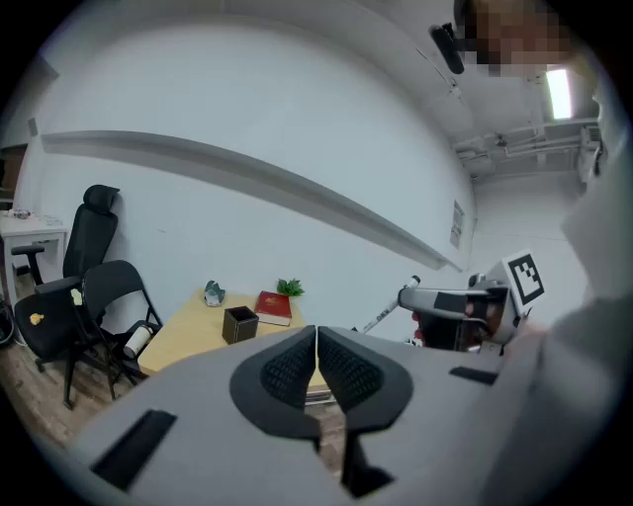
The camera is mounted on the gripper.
What is the distance between the camera and the surface at (318, 222)? Give it in millimetres.
Answer: roughly 986 millimetres
Which is further into the scene, the marker at (384, 313) or the pen holder at (239, 322)?
Answer: the pen holder
Find which of the surface at (365, 241) and the surface at (427, 306) lies farther from the camera.
Answer: the surface at (365, 241)
What's the depth of the surface at (262, 179) in this frame? Give it in millimetres.
Answer: roughly 817 millimetres
